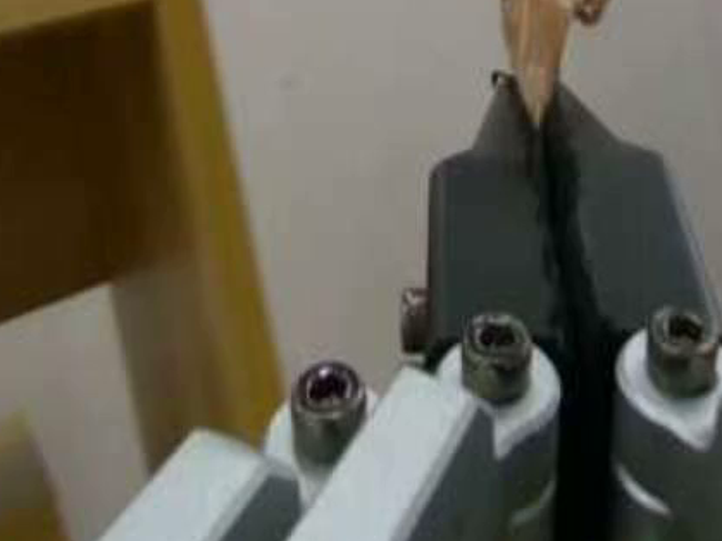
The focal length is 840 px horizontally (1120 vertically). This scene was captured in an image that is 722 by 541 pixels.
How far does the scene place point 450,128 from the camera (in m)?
1.297

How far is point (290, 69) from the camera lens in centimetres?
123.1

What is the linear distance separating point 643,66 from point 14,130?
3.645 feet

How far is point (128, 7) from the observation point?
1.572ft

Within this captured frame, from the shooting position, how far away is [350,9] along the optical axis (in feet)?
4.128

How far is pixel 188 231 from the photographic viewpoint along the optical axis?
0.483 meters

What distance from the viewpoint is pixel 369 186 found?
4.187 ft

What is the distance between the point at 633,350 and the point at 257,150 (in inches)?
44.93

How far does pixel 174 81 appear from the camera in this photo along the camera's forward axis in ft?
1.531

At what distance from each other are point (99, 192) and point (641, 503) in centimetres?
67.9

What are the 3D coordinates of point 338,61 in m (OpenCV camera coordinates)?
(-0.031, -0.238, 1.254)

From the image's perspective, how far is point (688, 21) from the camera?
4.896ft

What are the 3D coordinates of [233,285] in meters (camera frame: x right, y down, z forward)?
(-0.068, 0.005, 0.472)

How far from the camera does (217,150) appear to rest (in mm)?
469

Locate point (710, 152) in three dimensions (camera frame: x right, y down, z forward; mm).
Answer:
(674, -168, 1537)

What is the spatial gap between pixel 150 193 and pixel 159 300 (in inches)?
2.34
